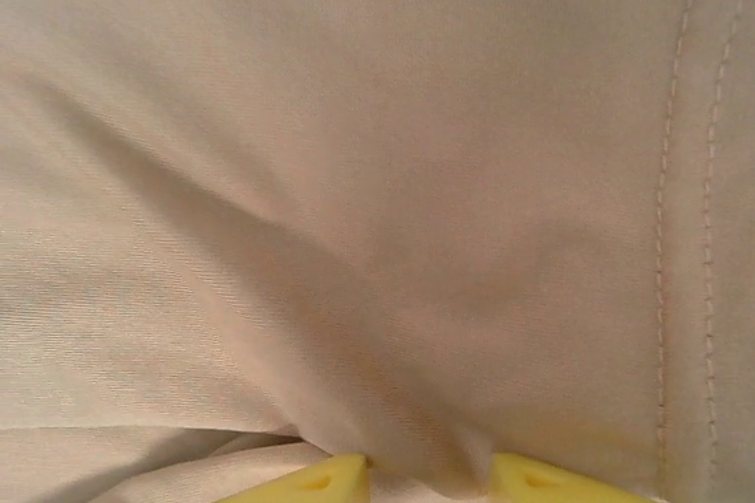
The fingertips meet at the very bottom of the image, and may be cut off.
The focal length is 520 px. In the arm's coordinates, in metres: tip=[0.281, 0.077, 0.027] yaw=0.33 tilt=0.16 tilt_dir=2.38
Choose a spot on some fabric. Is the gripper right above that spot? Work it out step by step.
Fabric: pixel (426, 219)
Going straight down, the gripper lands at: (428, 462)
Error right in the picture ≈ -0.001 m
Error up in the picture ≈ 0.045 m
Picture right, in the arm's axes = (cos(yaw), sin(yaw)) = (cos(0.33), sin(0.33)) = (0.946, 0.324)
Picture up, in the arm's axes = (-sin(yaw), cos(yaw)) = (-0.324, 0.946)
Move = error right * picture right + error up * picture up = -0.001 * (0.946, 0.324) + 0.045 * (-0.324, 0.946) = (-0.016, 0.042) m
Target = tip + move = (0.281, 0.077) + (-0.016, 0.042) = (0.265, 0.119) m
Length of the move = sqrt((-0.016)^2 + 0.042^2) = 0.045 m
Lined up (within 0.02 m)? 0.045 >= 0.02, so no
